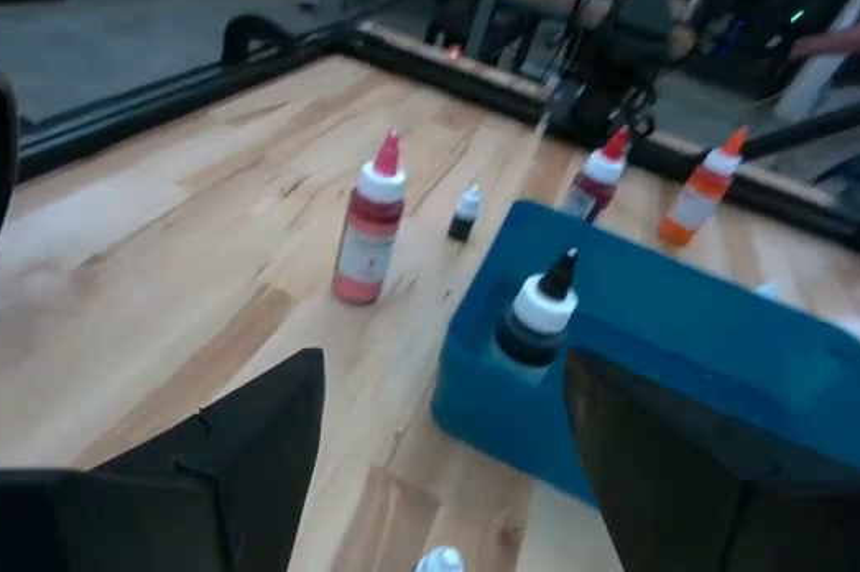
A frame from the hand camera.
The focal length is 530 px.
### Tell me: right or left, which direction moves the gripper toward the white cap @ x=545, y=314?
Right

### Toward which side of the frame must the white cap @ x=545, y=314 be moved to get to the blue bin @ x=722, y=344? Say left or right.
Right

### Suppose the white cap @ x=545, y=314 doesn't move. Would the blue bin @ x=722, y=344 have to travel farther from the camera or closer to the camera to reach it?
Closer

